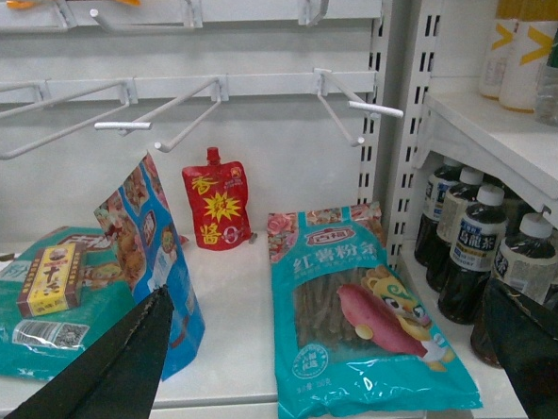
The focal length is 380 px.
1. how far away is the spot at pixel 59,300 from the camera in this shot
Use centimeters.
44cm
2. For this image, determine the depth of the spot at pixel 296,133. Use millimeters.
623mm
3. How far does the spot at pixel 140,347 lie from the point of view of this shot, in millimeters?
81mm
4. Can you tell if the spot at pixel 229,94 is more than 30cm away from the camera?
Yes
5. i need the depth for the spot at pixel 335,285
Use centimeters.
49cm
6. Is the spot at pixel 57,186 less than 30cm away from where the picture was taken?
No
